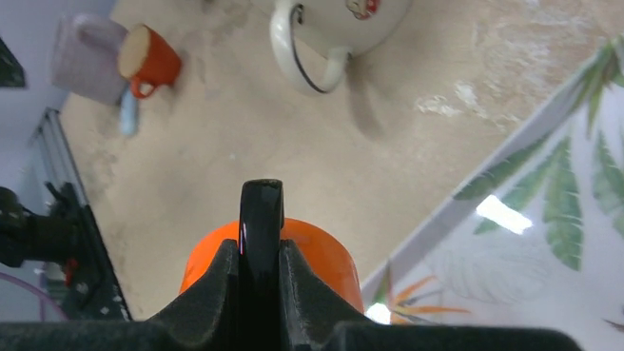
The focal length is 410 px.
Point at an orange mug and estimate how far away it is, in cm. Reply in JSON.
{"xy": [149, 62], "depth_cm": 45.3}
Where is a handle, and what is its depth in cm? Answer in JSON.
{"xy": [286, 16], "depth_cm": 26.0}
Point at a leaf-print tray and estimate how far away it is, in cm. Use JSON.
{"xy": [534, 254], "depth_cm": 22.8}
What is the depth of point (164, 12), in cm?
54.2
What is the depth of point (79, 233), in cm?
57.0
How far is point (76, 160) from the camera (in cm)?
64.2
